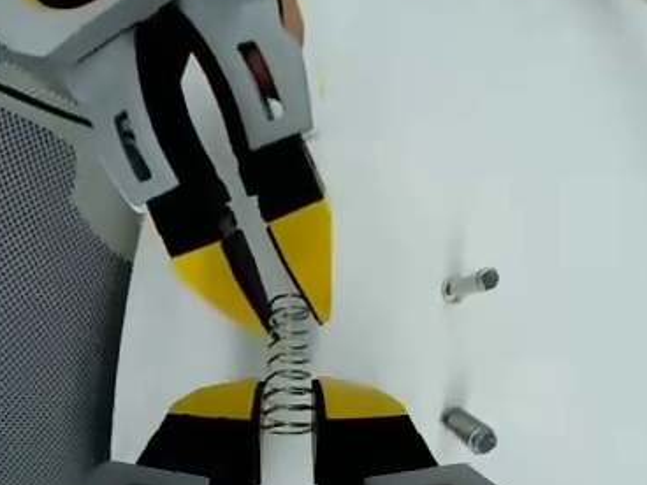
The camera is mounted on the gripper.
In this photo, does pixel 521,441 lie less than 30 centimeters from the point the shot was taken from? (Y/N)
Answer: Y.
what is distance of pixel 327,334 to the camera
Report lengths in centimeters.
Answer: It's roughly 22.2 centimeters from the lens.
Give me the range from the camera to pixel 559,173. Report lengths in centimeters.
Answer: 24.5 centimeters.
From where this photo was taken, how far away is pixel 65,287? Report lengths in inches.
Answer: About 8.3 inches from the camera.
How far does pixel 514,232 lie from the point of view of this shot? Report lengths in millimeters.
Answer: 235 millimeters or so.
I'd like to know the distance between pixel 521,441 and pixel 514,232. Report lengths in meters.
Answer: That's roughly 0.144 meters.
